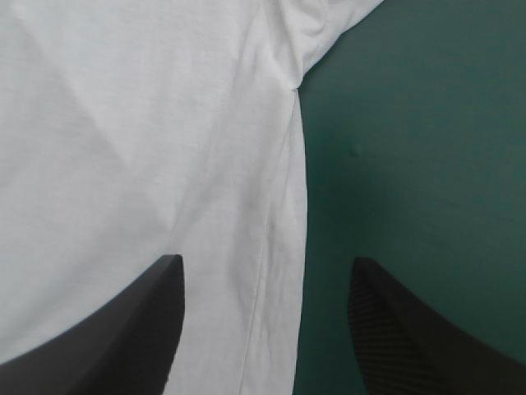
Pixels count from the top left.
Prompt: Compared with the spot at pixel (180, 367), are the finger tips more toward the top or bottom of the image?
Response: top

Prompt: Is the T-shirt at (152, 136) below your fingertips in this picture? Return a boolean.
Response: false

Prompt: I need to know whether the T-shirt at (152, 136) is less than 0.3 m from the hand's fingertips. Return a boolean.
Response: true

